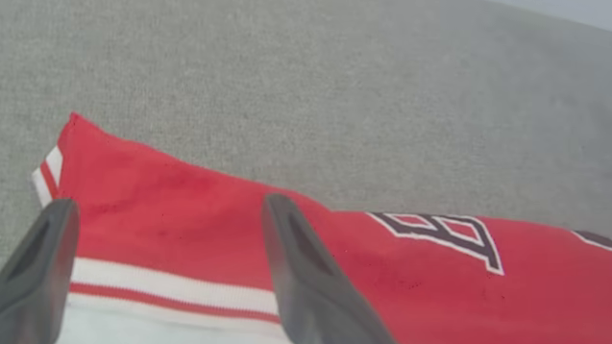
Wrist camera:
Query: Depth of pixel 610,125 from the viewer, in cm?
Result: Maybe 40.9 cm.
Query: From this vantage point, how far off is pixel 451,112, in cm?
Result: I'd estimate 33.3 cm.
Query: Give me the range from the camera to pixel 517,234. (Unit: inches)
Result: The depth is 10.7 in.
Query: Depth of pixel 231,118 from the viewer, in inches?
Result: That's 9.9 in.
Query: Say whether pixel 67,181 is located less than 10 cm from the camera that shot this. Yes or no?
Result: no
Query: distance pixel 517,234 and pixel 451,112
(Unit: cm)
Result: 9.5 cm
